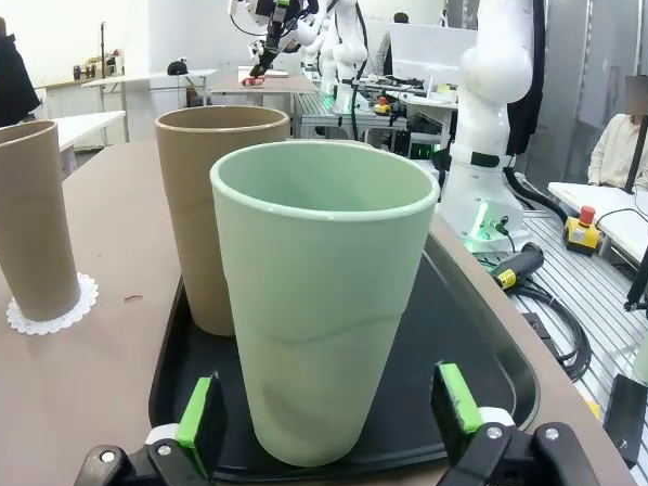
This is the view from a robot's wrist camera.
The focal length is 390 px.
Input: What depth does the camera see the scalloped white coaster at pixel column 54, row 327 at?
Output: Estimated at 26.9 cm.
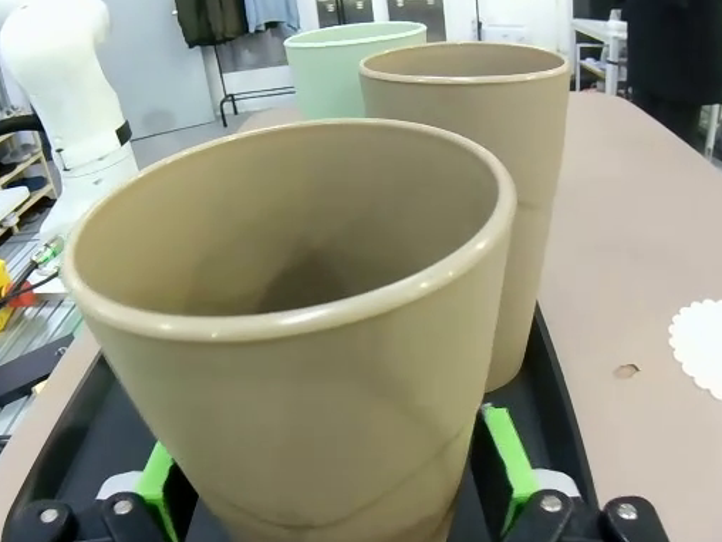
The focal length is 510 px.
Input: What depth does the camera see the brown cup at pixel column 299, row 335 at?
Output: Estimated at 6.0 cm.
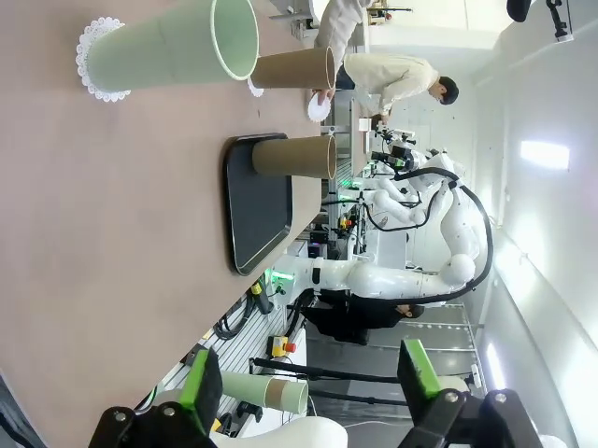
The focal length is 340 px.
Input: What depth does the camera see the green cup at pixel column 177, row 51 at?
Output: Estimated at 22.8 cm.
